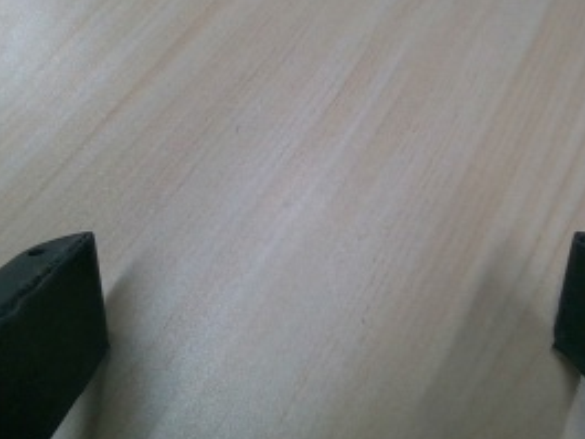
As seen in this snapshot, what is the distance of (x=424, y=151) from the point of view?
0.126 m

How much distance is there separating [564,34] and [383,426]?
5.05 inches

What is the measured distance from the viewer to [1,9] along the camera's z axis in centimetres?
14.5

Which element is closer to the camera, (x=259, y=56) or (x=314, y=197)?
(x=314, y=197)

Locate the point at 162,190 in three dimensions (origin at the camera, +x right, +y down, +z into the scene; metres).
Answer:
(-0.032, -0.007, 0.118)

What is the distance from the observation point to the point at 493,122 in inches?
5.13

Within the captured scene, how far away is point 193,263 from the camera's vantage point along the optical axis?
0.110 metres

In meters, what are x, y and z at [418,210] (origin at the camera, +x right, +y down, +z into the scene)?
(0.031, -0.002, 0.118)

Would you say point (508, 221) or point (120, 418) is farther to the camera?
point (508, 221)

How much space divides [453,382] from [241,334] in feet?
0.149

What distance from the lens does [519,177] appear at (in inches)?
4.84

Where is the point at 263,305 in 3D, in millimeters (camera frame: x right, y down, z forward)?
(-6, 19, 106)

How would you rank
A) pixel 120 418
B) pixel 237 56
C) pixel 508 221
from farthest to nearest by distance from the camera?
pixel 237 56 → pixel 508 221 → pixel 120 418

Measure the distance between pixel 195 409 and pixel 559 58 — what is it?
5.45 inches

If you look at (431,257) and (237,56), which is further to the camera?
(237,56)

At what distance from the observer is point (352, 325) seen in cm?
10.4

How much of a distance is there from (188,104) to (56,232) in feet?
0.157

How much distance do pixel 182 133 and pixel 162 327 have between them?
0.169ft

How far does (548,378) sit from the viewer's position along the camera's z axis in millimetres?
100

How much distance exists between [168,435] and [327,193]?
0.065m

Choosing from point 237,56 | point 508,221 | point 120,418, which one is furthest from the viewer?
point 237,56

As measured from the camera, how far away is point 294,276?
10.9 cm

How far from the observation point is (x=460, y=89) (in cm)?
13.5
